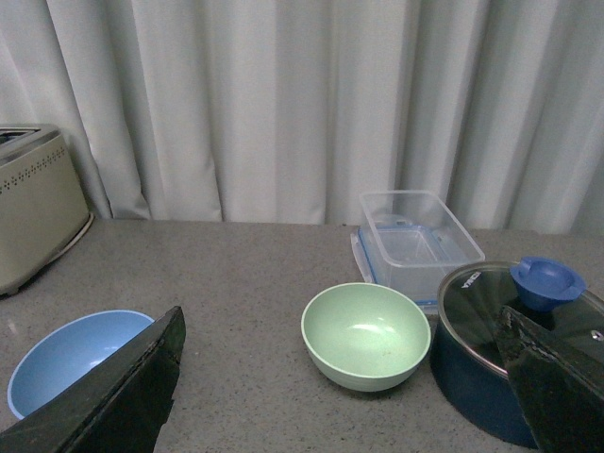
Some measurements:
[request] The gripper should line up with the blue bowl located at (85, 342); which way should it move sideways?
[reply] Left
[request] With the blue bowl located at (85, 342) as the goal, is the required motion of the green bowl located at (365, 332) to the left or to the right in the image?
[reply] Left
